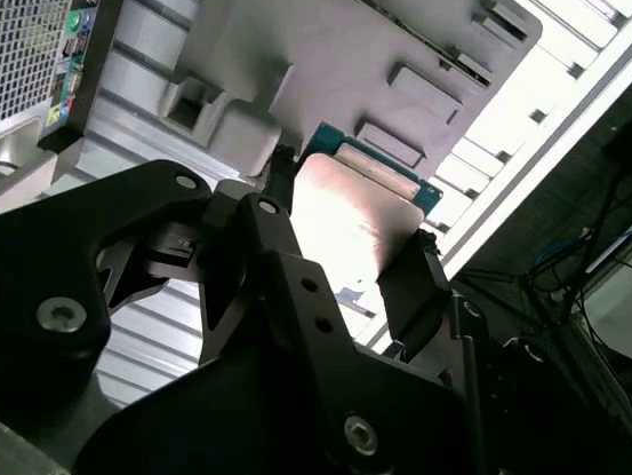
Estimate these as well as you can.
Need depth of the grey fixture tray located at [328, 40] from the camera.
Approximately 12.9 in.
Need depth of the cpu located at [352, 223] from the camera.
Approximately 5.6 in.
Need depth of point [542, 133] from the camera.
Approximately 14.4 in.
Need depth of point [162, 429] from the camera.
Approximately 2.3 in.
Need depth of point [549, 110] from the camera.
Approximately 14.0 in.
